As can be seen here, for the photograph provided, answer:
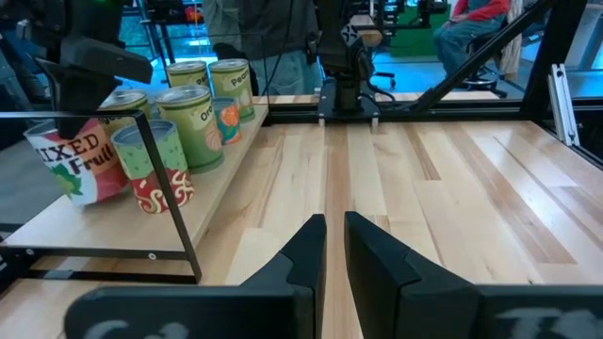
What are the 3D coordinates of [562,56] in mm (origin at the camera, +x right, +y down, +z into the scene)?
(459, -205, 536)

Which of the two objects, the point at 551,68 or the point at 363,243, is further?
the point at 551,68

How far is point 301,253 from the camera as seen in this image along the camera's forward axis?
0.239 feet

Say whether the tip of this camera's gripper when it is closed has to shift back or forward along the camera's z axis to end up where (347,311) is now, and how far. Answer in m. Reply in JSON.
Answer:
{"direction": "forward", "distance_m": 0.165}

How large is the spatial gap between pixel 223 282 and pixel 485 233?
0.297 meters

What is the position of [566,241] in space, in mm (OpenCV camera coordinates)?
(289, 76, 333)

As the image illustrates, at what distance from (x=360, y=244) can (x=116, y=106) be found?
0.350m

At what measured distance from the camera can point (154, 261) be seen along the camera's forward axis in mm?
331

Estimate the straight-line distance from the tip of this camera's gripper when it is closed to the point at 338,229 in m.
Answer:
0.264

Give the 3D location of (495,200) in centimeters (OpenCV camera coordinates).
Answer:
(25.1, 3.6, 39.9)

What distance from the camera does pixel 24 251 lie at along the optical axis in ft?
0.991

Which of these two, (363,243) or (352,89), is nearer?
(363,243)

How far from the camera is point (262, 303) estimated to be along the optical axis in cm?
3.6

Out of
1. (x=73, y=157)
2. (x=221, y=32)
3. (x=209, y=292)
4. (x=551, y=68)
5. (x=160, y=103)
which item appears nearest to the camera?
(x=209, y=292)

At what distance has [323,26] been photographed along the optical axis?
54.0 cm

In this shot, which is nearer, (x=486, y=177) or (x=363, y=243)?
(x=363, y=243)

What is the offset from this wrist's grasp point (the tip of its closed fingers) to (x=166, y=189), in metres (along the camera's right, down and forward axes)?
(-0.123, -0.005, 0.138)

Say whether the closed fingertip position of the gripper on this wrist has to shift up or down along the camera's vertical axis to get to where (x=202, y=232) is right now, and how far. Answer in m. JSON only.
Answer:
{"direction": "down", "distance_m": 0.043}

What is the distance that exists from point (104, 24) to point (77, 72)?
0.157 feet

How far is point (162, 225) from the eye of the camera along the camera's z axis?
0.317m

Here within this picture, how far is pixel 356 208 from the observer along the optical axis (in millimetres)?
398

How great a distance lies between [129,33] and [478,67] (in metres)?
3.934

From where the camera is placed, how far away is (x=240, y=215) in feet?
1.305

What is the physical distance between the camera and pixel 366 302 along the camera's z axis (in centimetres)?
7.9

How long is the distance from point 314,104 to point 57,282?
1.733 feet

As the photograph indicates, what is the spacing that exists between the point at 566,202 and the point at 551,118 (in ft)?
0.920

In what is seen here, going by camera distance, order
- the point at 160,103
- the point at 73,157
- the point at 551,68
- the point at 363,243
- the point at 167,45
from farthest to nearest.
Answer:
the point at 167,45
the point at 551,68
the point at 160,103
the point at 73,157
the point at 363,243
